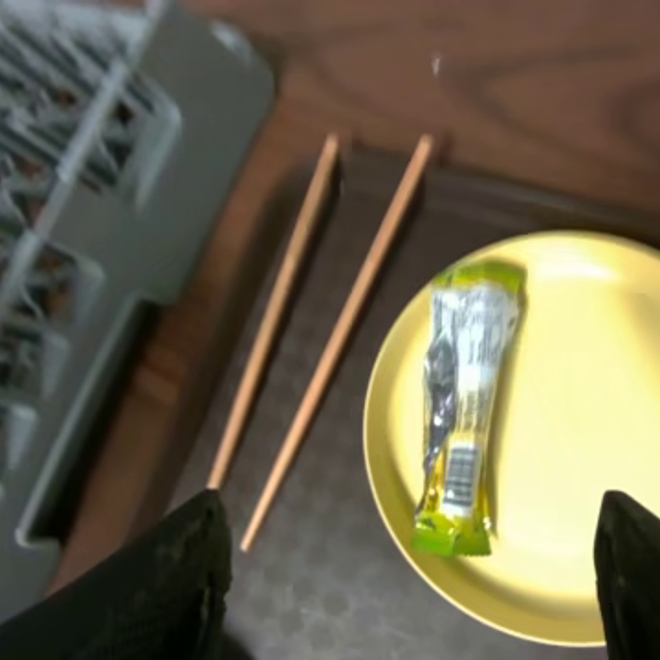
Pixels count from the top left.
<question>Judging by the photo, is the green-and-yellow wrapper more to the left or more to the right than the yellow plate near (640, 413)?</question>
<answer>left</answer>
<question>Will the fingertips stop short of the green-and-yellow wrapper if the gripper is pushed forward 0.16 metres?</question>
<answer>yes</answer>
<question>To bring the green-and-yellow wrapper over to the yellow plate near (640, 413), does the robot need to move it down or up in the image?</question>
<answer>down</answer>
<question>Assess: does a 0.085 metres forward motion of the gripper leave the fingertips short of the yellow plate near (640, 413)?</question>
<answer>yes</answer>
